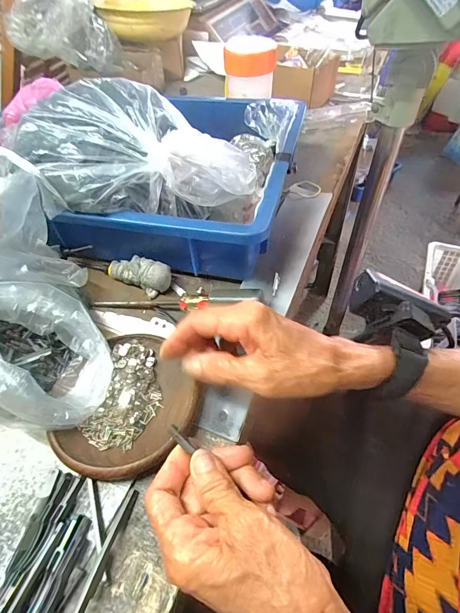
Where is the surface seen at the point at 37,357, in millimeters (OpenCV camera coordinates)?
(-158, 41, 294)

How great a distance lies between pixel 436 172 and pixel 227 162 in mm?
1663

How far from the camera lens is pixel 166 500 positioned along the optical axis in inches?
8.10

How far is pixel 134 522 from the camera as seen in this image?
0.241m

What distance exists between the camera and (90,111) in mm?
339

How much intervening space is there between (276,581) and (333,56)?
2.393 feet

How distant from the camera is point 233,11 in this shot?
861 millimetres

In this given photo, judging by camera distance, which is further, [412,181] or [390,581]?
[412,181]

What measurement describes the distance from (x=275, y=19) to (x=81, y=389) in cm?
112.9

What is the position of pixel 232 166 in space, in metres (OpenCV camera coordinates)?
(0.002, -0.130, 0.336)

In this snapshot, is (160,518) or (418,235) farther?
(418,235)

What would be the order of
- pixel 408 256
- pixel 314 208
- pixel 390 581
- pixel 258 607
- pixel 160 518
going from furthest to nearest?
pixel 408 256, pixel 314 208, pixel 390 581, pixel 160 518, pixel 258 607

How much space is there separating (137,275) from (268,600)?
27.6cm

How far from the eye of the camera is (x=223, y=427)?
27.6cm

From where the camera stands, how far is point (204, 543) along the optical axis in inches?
7.31

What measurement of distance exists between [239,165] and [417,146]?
5.951ft

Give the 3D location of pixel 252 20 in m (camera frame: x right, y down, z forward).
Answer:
(0.058, -0.732, 0.920)

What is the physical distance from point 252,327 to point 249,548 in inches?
4.52

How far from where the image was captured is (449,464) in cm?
31.1

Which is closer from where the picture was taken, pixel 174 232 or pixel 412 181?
pixel 174 232

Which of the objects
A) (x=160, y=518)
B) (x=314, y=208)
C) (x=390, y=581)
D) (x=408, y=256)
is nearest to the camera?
(x=160, y=518)

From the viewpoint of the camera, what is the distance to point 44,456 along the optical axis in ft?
0.881

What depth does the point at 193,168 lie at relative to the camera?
0.331m
